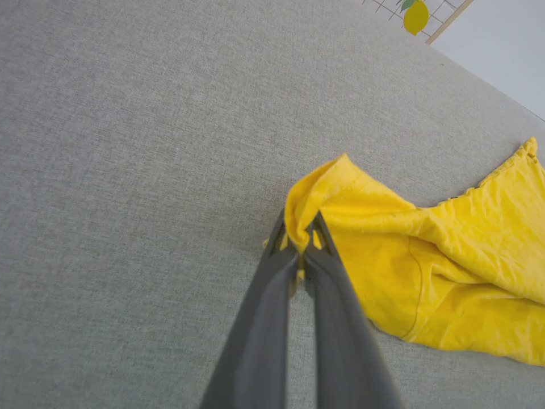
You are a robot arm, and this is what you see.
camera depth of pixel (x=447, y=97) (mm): 332
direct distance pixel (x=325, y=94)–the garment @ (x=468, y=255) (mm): 178
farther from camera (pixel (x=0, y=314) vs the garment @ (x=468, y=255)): garment @ (x=468, y=255)
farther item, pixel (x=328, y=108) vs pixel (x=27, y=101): pixel (x=328, y=108)
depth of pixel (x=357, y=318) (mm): 63
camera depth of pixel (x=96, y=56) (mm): 187
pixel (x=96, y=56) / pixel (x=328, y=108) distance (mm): 179
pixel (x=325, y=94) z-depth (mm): 248
